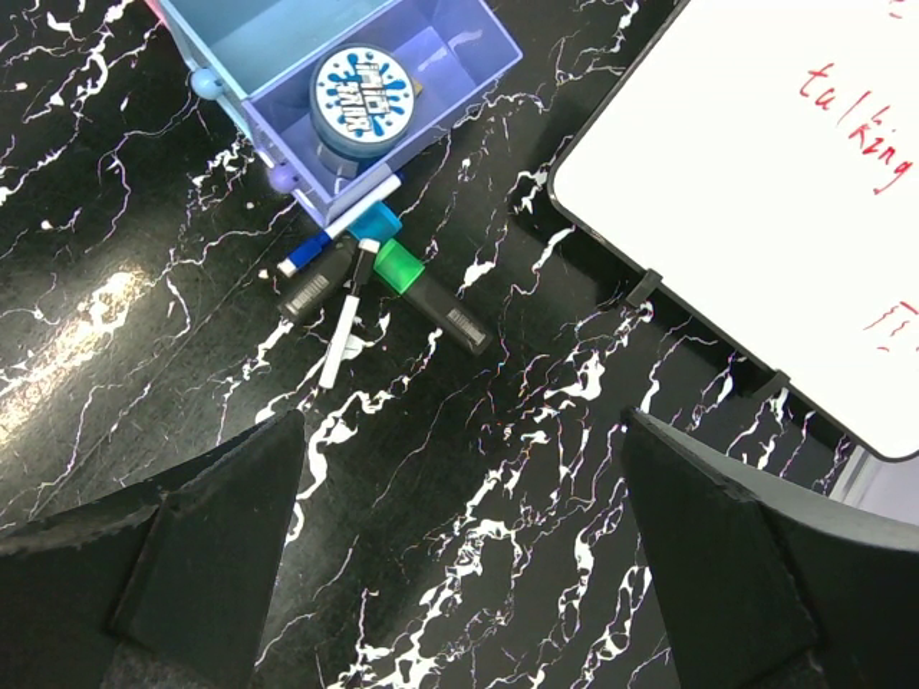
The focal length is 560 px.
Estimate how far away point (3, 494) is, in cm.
35.1
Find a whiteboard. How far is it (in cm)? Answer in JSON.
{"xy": [733, 168], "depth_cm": 39.2}
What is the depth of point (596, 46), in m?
0.465
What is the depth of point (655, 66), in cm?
36.7
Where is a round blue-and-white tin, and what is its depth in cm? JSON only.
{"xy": [362, 94], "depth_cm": 34.2}
